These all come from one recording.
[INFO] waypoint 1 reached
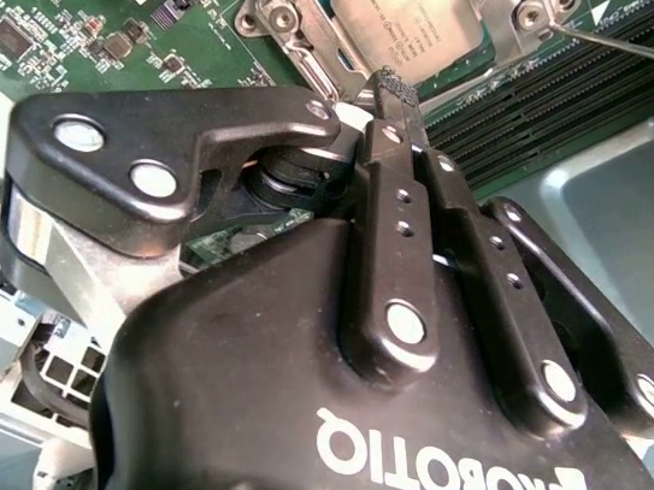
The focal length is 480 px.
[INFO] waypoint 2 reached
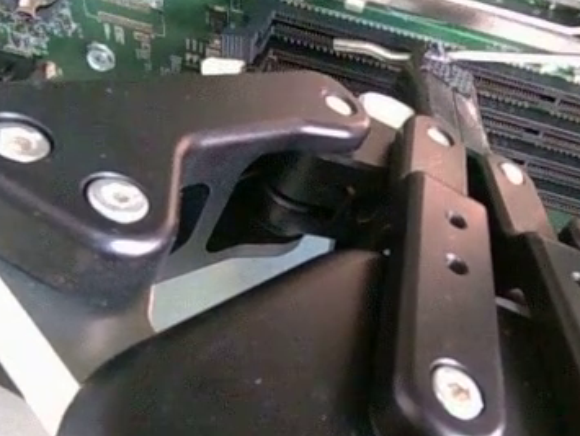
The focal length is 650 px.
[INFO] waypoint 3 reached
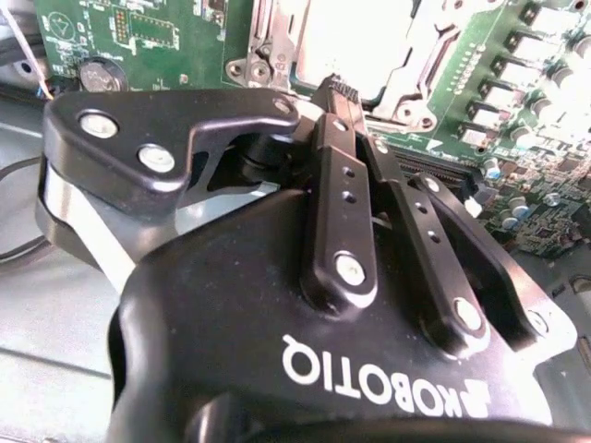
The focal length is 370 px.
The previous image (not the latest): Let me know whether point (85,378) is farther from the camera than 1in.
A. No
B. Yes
B. Yes
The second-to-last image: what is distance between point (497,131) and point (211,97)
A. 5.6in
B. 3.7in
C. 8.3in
B. 3.7in
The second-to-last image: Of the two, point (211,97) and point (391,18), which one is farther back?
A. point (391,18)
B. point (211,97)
A. point (391,18)
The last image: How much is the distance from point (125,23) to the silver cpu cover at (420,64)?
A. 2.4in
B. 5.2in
B. 5.2in
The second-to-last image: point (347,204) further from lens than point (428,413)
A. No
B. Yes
B. Yes
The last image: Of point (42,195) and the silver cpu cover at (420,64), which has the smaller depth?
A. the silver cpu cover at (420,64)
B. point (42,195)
B. point (42,195)
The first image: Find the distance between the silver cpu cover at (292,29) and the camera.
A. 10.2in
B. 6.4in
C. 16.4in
B. 6.4in
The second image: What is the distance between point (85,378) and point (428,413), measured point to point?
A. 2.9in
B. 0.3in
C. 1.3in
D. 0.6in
C. 1.3in
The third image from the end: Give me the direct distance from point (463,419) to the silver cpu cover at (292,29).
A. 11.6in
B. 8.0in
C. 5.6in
C. 5.6in
